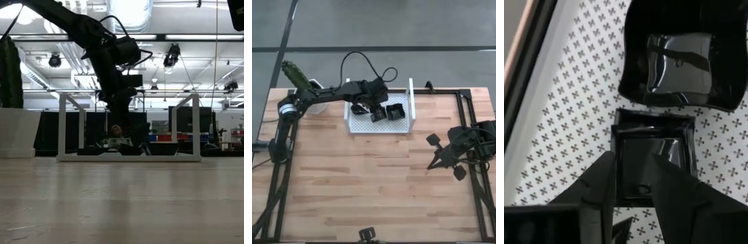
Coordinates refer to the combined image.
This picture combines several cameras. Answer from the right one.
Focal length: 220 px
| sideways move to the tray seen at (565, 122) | Left: 58 mm. |
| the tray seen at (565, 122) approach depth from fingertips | 102 mm. |
